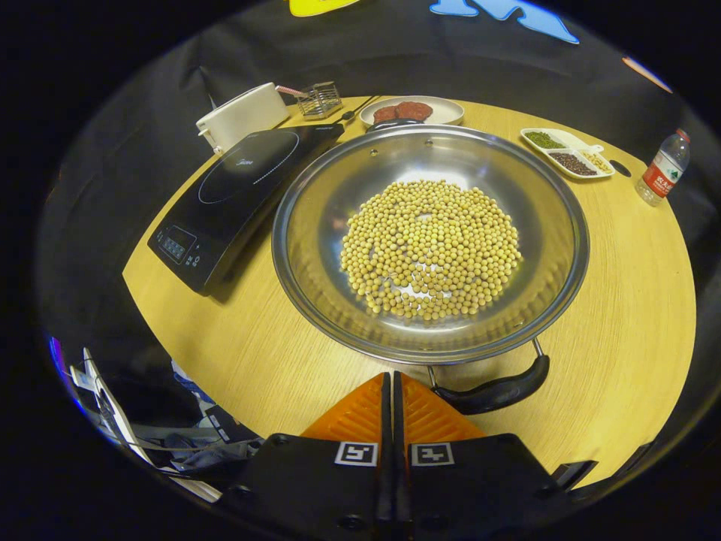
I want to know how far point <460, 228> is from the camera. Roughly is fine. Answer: Somewhere near 22 cm.
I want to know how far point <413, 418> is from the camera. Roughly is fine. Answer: Somewhere near 9 cm.
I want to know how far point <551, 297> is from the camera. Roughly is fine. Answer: Somewhere near 13 cm.
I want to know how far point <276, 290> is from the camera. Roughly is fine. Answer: Somewhere near 26 cm.
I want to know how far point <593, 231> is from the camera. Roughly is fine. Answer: Somewhere near 19 cm.
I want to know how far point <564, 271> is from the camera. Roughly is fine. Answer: Somewhere near 13 cm.
